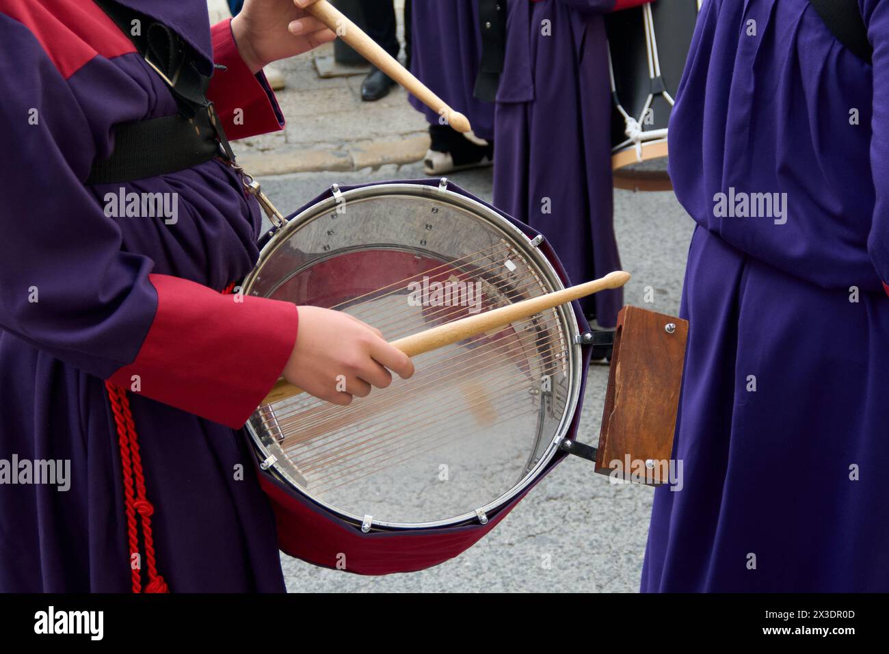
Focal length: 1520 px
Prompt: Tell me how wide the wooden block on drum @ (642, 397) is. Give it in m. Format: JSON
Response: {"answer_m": 0.07}

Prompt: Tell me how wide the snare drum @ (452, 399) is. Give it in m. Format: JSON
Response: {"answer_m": 0.37}

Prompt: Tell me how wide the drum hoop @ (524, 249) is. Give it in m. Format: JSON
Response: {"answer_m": 0.35}

